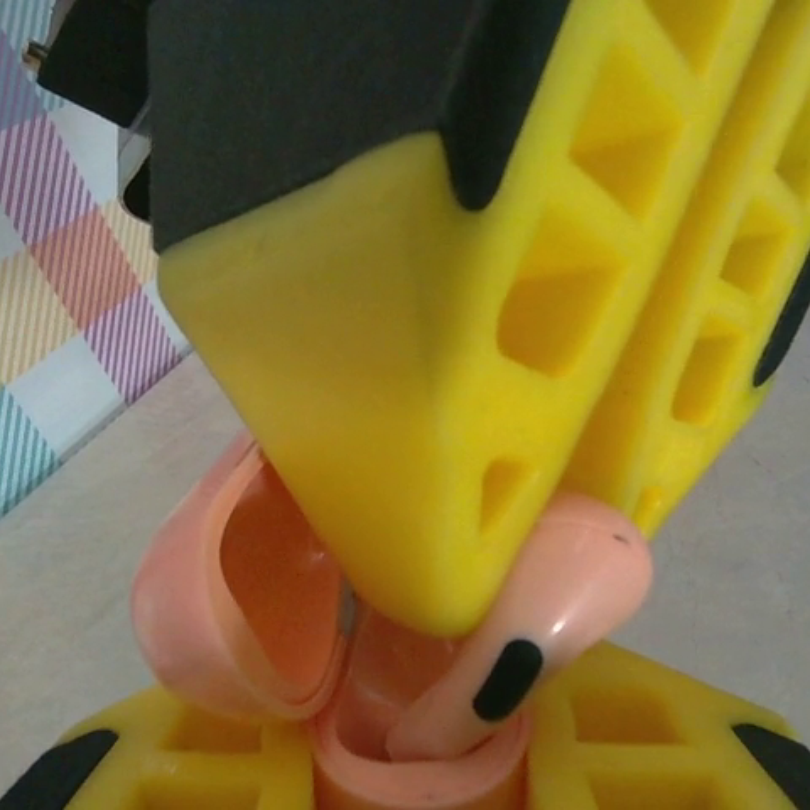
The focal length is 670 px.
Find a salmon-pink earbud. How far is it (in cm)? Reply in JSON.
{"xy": [581, 574], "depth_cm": 5.2}
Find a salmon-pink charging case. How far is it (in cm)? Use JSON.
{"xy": [269, 583], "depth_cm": 6.6}
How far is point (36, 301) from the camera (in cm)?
58.6
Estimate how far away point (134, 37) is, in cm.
11.6
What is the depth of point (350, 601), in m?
0.073
